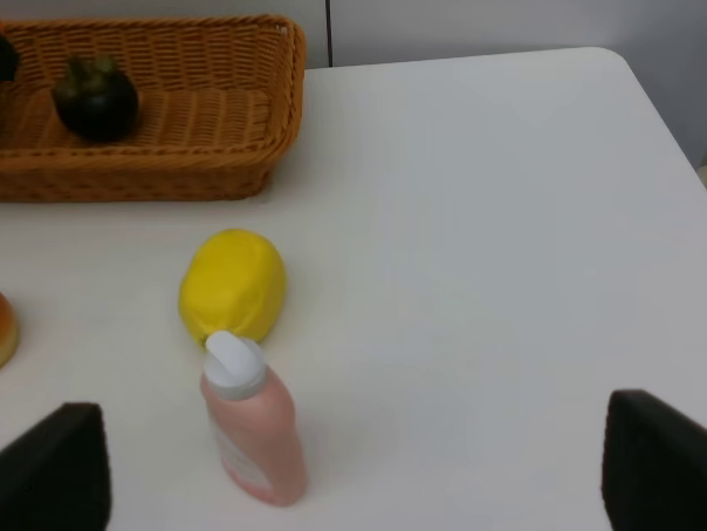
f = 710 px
**Would the pink bottle be too far for the gripper if its fingertips can move just 9.9 centimetres? (Y/N)**
Y

**To place the pink bottle at the lemon, would a person move it down or up in the picture?**
up

**Which sideways direction should the gripper take to stay clear of the lemon?**
right

